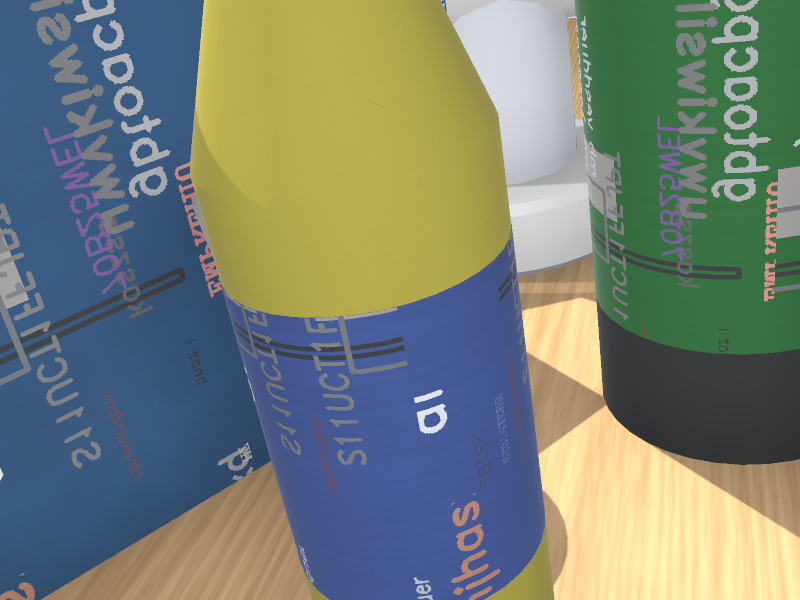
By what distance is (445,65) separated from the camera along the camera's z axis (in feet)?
0.517

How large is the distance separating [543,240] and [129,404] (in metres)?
0.199

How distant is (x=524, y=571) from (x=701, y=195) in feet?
0.360

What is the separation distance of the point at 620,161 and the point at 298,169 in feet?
0.437

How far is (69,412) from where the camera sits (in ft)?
0.878

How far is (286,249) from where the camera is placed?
15.8 cm

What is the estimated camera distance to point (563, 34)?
15.99 inches

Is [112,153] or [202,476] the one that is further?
[202,476]

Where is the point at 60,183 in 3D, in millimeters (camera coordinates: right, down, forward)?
(-92, -31, 248)

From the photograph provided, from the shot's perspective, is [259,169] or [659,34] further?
[659,34]

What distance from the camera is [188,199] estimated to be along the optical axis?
10.76 inches

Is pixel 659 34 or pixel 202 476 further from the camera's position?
pixel 202 476

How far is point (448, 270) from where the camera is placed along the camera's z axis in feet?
0.536

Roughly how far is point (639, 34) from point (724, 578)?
0.144 metres

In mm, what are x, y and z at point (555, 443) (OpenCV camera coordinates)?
(52, 48, 305)

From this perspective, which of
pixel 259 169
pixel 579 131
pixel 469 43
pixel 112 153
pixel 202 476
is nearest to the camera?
pixel 259 169

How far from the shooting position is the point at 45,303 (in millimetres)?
254

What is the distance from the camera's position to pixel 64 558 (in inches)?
11.00

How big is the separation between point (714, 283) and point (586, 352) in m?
0.100

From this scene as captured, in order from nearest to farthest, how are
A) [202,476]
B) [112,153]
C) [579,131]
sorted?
[112,153]
[202,476]
[579,131]

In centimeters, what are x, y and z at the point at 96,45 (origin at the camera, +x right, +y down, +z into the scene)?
(-8.1, -6.8, 24.4)

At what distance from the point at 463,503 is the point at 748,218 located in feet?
0.381

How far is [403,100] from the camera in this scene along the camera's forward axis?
0.498 feet
